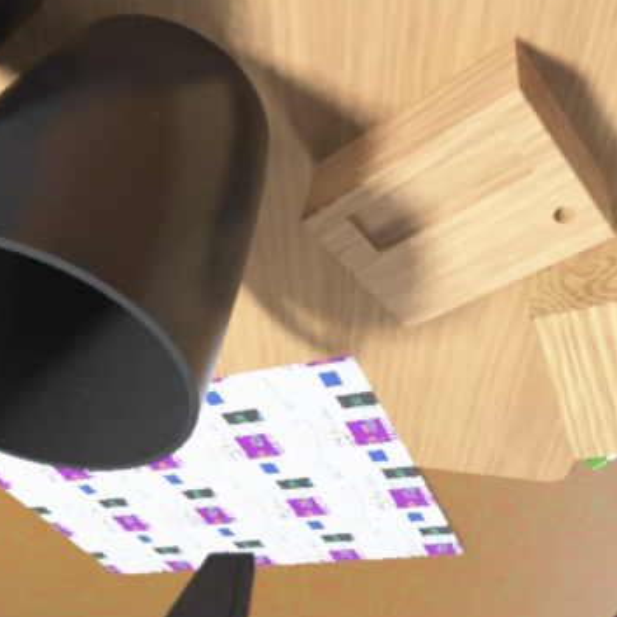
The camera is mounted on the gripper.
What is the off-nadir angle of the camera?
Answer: 46 degrees
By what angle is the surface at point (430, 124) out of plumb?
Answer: 0 degrees
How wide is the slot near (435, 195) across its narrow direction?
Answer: 2 cm
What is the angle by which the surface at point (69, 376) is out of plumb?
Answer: 1 degree
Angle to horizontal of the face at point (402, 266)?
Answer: 0 degrees
